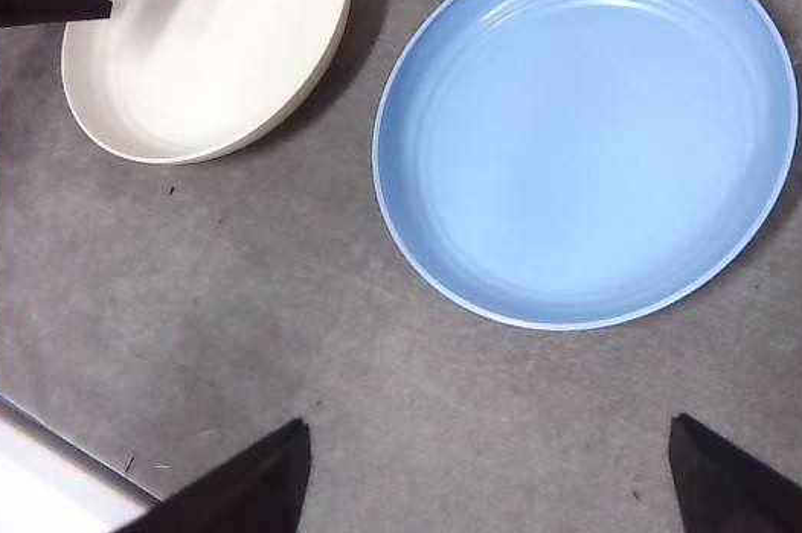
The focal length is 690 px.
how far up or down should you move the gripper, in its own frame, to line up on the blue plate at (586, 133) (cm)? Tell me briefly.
Jog 1.4 cm up.

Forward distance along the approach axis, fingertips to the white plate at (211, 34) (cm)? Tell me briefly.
Approx. 34.8 cm.

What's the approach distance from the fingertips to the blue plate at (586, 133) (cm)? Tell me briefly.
24.3 cm from the fingertips.

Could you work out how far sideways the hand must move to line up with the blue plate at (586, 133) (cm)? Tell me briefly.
4.8 cm right, approximately.

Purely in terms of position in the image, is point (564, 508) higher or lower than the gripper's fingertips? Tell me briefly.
In the image, point (564, 508) appears lower than the gripper's fingertips.

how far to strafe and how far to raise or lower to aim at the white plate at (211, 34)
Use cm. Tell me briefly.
Shift it 17.2 cm left and 5.7 cm up.

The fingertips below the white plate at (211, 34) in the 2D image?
Yes.

